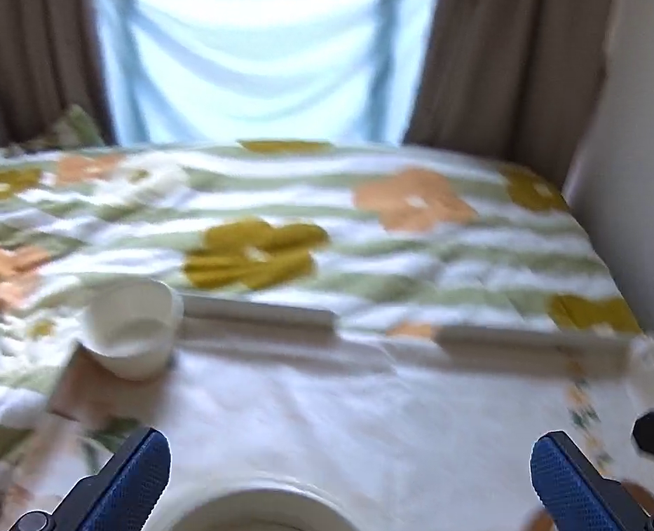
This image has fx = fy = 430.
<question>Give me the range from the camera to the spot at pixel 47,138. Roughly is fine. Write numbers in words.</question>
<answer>fifty-four inches</answer>
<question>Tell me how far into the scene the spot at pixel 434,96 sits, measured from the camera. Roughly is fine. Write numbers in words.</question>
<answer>fifty inches</answer>
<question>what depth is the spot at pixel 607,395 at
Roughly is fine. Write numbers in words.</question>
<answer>sixteen inches</answer>
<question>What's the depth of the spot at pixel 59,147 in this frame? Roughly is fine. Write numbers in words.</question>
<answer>fifty-three inches</answer>
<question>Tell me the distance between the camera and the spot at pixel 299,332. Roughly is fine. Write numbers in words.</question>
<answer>eighteen inches</answer>
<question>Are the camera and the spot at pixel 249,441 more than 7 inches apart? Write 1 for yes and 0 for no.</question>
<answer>1</answer>
